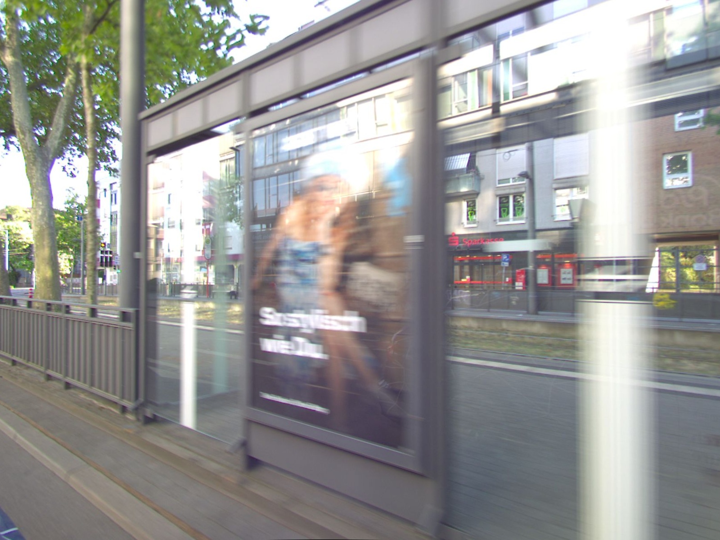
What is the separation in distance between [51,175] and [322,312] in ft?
33.7

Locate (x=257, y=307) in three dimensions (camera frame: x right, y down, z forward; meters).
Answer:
(-4.64, 1.66, 19.96)

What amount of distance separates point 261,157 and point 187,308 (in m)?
21.8

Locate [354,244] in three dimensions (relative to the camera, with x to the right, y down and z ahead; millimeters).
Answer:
(-29, -120, 2185)

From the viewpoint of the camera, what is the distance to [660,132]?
1559mm

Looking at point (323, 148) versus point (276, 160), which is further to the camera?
point (276, 160)

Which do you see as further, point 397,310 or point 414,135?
point 397,310

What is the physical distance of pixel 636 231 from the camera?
163 cm

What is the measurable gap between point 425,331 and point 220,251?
9733 mm

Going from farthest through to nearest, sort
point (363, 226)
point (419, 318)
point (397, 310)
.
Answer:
point (397, 310) > point (419, 318) > point (363, 226)

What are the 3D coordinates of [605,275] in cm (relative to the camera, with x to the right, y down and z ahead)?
(87, 2, 167)

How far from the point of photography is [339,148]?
2311mm

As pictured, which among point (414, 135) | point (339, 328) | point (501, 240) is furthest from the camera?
point (339, 328)

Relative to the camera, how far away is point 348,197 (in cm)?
225

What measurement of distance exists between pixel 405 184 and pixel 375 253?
350 mm

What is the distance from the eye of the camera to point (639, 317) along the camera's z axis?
63.2 inches

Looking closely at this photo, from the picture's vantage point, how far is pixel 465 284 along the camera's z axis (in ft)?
6.72

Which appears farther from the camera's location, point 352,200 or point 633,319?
point 352,200

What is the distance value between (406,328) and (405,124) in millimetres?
11780

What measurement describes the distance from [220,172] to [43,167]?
1313cm

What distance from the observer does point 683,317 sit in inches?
60.9

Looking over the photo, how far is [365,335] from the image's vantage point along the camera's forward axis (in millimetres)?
12164

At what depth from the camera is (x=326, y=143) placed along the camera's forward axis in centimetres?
231
